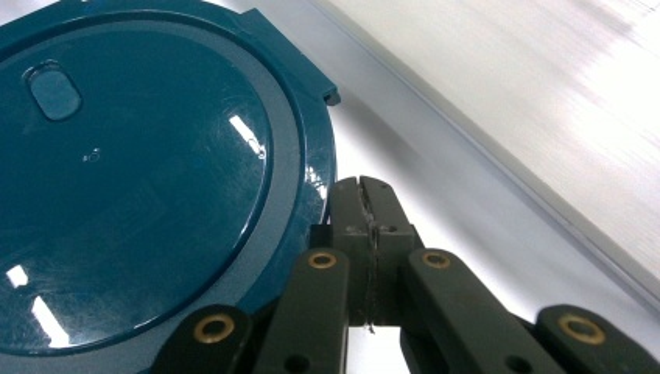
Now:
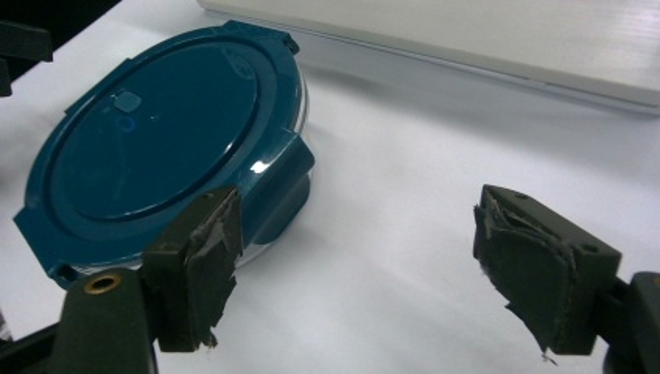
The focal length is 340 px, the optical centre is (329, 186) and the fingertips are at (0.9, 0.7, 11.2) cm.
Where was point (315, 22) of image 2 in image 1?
[357, 26]
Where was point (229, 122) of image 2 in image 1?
[218, 216]
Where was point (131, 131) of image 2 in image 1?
[46, 164]
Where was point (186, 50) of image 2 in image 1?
[178, 32]
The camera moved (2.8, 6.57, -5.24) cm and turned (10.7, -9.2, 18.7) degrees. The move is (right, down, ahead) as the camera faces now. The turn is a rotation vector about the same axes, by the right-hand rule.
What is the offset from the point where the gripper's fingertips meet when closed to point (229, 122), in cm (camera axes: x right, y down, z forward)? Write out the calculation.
Match in image 1: (218, 216)
Lens distortion: small
Without the rotation = (218, 216) rotated by (-10.7, 9.2, -18.7) degrees = (297, 305)
Shift in y = 305 - 122 = 183 px
Pixels from centre = 305 - 186 = 119 px
Depth = (focal length * move down - pixels from centre * move ahead) / shift = (340 * 6.57 - 119 * (-5.24)) / 183 = (2233.8 - (-623.56)) / 183 = 2857.36 / 183 = 15.6 cm
Right of the camera = (x - centre x) * depth / focal length = (229 - 329) * 15.6 / 340 = -4.6 cm
Down from the camera = (y - centre y) * depth / focal length = (122 - 186) * 15.6 / 340 = -2.9 cm
From the fingertips = (right, down, depth) - fingertips = (-4.6, -2.9, 15.6) - (0.9, 0.7, 11.2) = (-5.5, -3.6, 4.4) cm
Would the fingertips close on that exact spot? no
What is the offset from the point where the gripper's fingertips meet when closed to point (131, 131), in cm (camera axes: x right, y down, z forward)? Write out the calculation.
Match in image 1: (46, 164)
Lens distortion: small
Without the rotation = (46, 164) rotated by (-10.7, 9.2, -18.7) degrees = (138, 302)
Shift in y = 302 - 131 = 171 px
Pixels from centre = 302 - 186 = 116 px
Depth = (focal length * move down - pixels from centre * move ahead) / shift = (340 * 6.57 - 116 * (-5.24)) / 171 = (2233.8 - (-607.84)) / 171 = 2841.64 / 171 = 16.6 cm
Right of the camera = (x - centre x) * depth / focal length = (131 - 329) * 16.6 / 340 = -9.7 cm
Down from the camera = (y - centre y) * depth / focal length = (131 - 186) * 16.6 / 340 = -2.7 cm
From the fingertips = (right, down, depth) - fingertips = (-9.7, -2.7, 16.6) - (0.9, 0.7, 11.2) = (-10.6, -3.4, 5.4) cm
Would the fingertips close on that exact spot? no
